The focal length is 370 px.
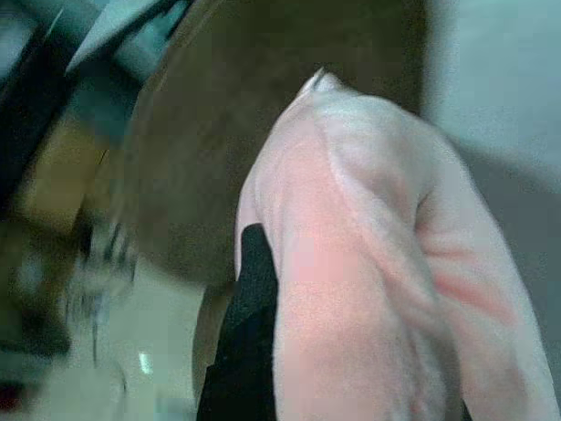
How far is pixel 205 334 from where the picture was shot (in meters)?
0.649

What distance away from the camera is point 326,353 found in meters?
0.071

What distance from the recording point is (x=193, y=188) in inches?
22.15

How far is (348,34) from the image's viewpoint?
40.0cm

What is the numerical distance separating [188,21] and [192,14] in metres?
0.012

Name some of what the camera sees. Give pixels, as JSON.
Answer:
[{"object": "pink pillow", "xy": [375, 263]}]

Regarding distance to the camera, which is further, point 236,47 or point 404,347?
point 236,47

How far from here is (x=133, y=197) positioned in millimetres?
559

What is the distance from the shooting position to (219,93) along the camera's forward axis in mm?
515

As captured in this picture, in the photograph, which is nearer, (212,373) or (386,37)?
(212,373)

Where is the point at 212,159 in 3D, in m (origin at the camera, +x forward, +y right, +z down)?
(0.552, -0.102, -0.076)

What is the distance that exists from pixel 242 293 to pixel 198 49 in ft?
1.643

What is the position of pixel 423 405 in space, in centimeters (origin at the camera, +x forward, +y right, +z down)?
(6.7, 2.6, 3.5)

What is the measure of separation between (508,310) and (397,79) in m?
0.345

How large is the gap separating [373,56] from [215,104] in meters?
0.230

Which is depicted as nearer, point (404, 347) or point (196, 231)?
point (404, 347)

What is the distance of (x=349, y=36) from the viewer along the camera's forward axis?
1.313 ft

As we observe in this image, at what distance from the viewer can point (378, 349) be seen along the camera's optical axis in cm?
6.9
